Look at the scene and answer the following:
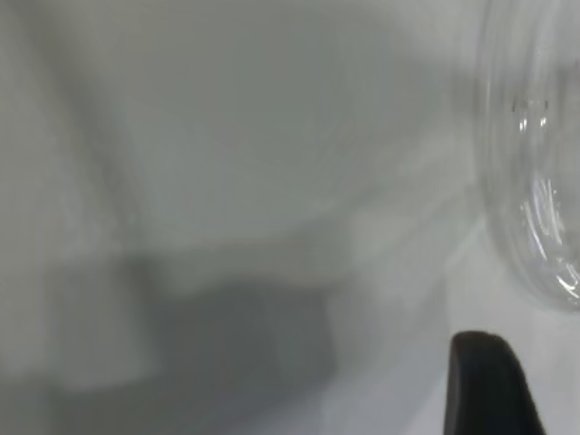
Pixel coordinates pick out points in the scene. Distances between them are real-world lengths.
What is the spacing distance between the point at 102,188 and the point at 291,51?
3.9 centimetres

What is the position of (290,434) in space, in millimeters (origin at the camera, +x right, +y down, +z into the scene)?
(0, 35, 138)

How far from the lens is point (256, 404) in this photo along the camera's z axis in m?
0.131

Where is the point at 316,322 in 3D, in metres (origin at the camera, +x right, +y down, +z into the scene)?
(0.004, 0.017, 0.140)

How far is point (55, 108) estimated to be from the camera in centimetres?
10.0

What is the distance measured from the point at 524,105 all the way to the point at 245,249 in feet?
0.286

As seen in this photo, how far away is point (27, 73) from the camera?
0.318ft

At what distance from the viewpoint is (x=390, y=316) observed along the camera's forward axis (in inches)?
6.12

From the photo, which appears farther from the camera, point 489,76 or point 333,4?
point 489,76

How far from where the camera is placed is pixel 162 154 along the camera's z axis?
4.43 inches

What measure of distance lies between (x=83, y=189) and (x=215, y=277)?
0.085 feet

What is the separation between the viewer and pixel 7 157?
0.315 feet

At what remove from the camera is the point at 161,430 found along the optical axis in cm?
11.7

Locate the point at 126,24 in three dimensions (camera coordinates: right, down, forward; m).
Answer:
(-0.020, -0.024, 0.106)

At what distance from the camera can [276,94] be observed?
0.418ft

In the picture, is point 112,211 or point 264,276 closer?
point 112,211

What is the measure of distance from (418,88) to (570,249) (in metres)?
0.077

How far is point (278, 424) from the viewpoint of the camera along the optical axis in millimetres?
136

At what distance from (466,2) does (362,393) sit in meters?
0.076

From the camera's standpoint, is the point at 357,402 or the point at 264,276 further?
the point at 357,402

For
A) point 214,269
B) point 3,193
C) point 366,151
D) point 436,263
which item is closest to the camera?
point 3,193

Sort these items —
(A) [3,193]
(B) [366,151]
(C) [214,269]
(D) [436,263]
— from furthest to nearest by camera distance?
1. (D) [436,263]
2. (B) [366,151]
3. (C) [214,269]
4. (A) [3,193]
